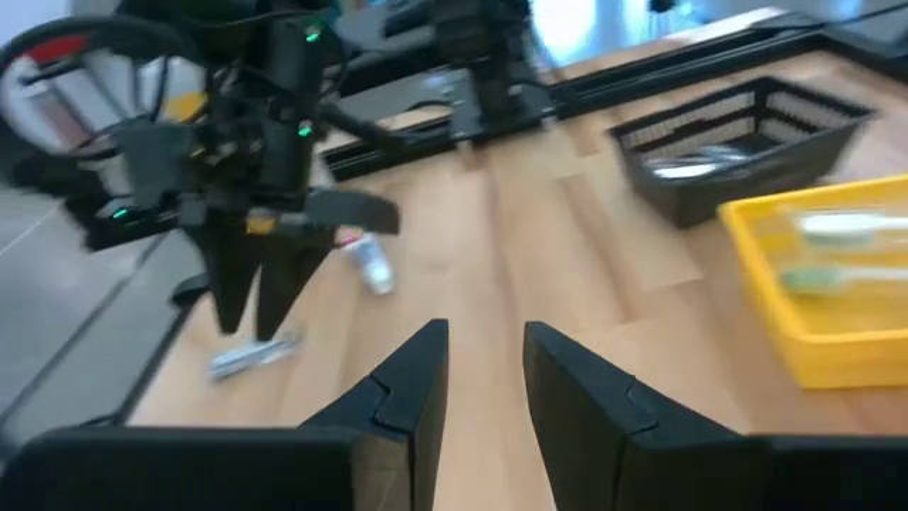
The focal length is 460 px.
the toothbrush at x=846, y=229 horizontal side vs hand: right
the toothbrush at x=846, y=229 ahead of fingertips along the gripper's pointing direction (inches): 5.8
